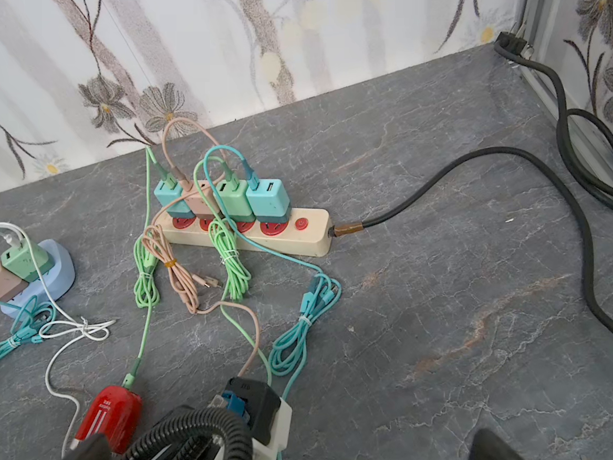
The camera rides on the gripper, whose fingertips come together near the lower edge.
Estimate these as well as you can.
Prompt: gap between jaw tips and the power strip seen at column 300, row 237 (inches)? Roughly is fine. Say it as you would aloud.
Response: Thirteen inches

